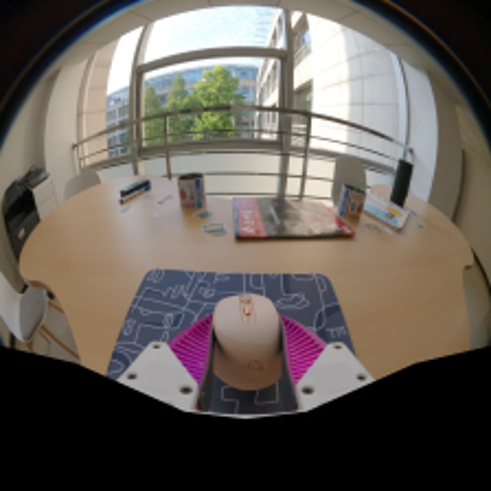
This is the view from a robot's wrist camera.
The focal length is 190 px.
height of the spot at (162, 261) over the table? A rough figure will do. It's 0 cm up.
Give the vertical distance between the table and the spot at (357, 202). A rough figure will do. Its height is 6 cm.
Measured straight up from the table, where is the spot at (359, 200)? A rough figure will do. It's 6 cm up.
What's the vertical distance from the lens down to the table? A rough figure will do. It's 21 cm up.
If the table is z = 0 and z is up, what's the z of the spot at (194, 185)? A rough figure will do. Its height is 7 cm.
